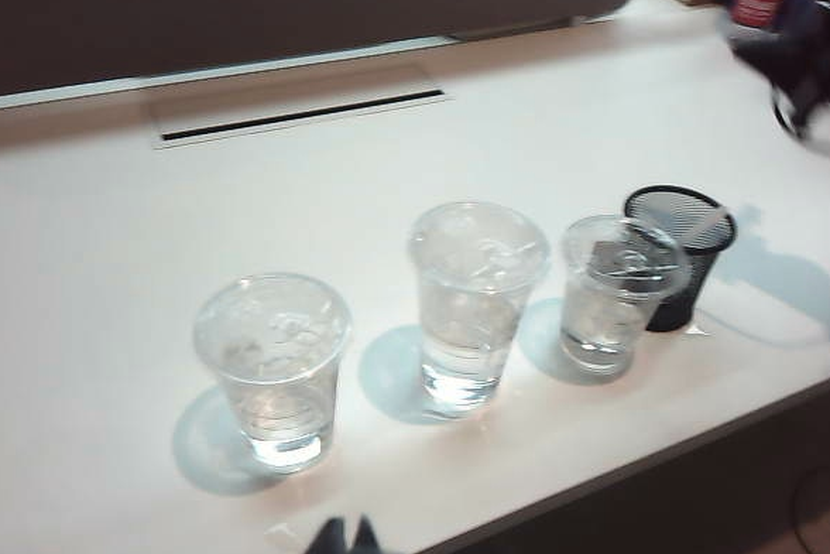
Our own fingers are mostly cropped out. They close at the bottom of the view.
The left/right gap between the gripper fingers and the cup at pixel 273,334 measures 0.079 metres left.
The distance between the lens and the cup at pixel 273,334 is 0.395 metres.
